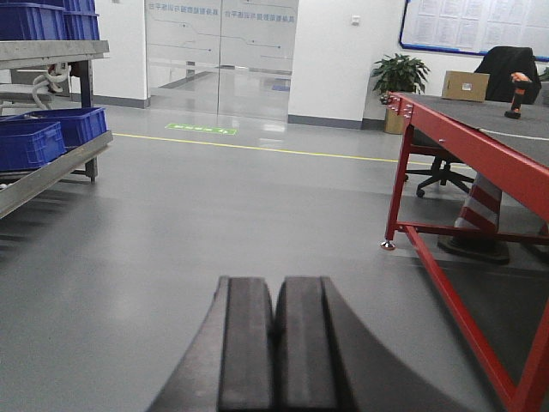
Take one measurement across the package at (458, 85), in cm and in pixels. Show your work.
Physical span ~ 23.0 cm
Edge pixels: (443, 84), (485, 88)
Span in pixels = sqrt((485 - 443)**2 + (88 - 84)**2) = 42 px
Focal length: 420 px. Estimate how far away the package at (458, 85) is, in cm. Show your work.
Distance from the camera = focal length * physical span / span in pixels = 420 * 23.0 / 42 = 230.0 cm
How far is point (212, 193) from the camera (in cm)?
283.1
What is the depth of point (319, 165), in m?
3.70
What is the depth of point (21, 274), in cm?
176.4
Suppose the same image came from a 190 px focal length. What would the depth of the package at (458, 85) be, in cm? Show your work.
Distance from the camera = focal length * physical span / span in pixels = 190 * 23.0 / 42 = 104.0 cm
